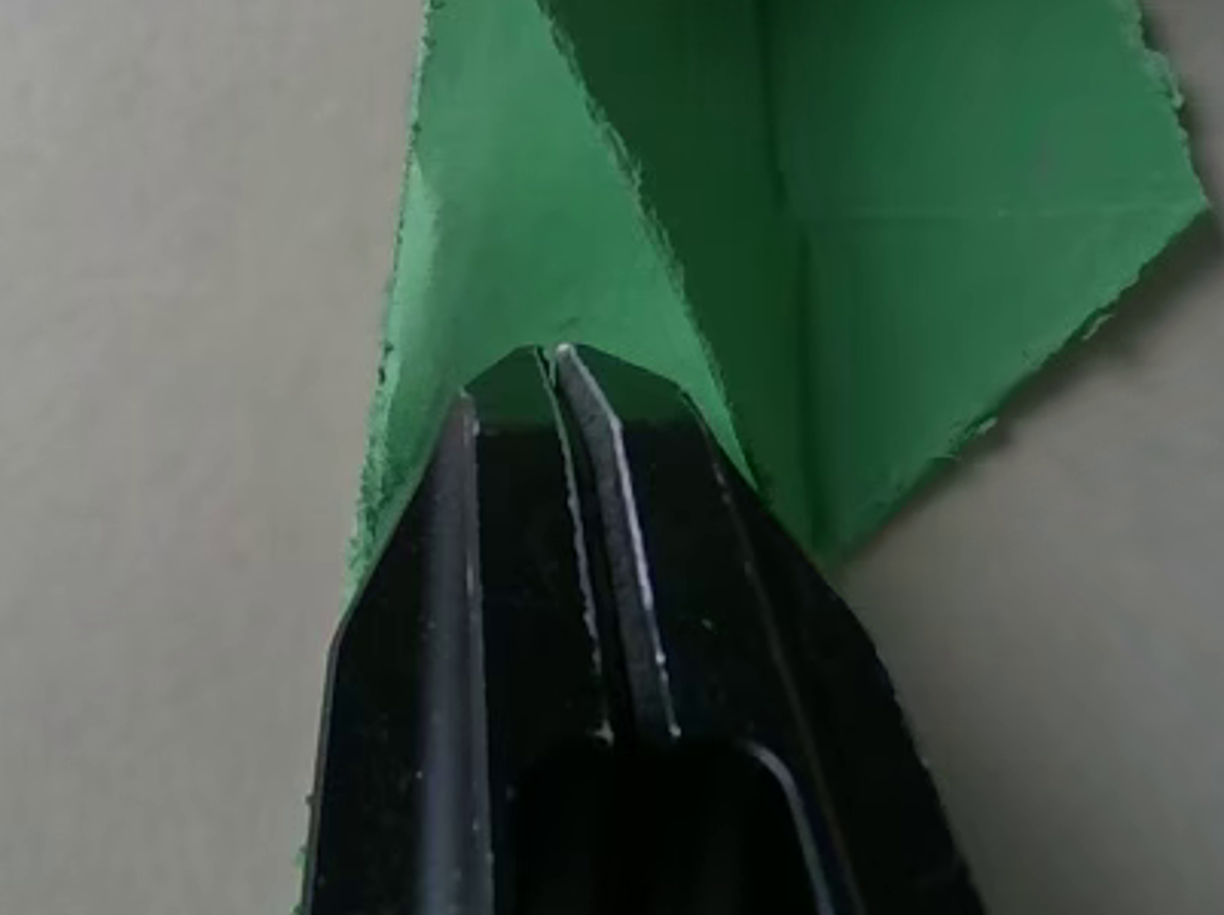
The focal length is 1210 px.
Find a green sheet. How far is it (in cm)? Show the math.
Pixel: (798, 120)
Endpoints: (414, 121), (1173, 92)
Size in pixels = √((1173 − 414)² + (121 − 92)²) = 760 px
Actual size ≈ 7.3 cm
Depth = focal length × actual size ÷ size in pixels = 1210 × 7.3 ÷ 760 = 11.6 cm
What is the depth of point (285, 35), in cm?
13.2
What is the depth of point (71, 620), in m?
0.103
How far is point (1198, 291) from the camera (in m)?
0.104
